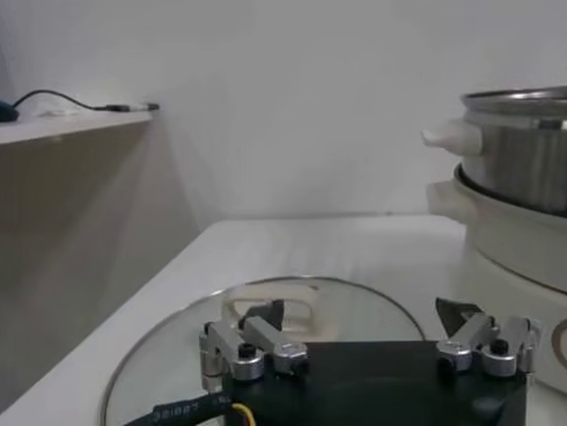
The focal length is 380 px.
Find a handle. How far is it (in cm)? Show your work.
Pixel: (455, 137)
Edge pixels: (421, 137), (481, 137)
Apparent span = 481 − 421 = 60 px
Real span ≈ 4.8 cm
Depth = focal length × real span / apparent span = 380 × 4.8 / 60 = 30.4 cm
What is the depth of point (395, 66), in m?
0.620
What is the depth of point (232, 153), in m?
0.688
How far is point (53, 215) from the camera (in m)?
0.750
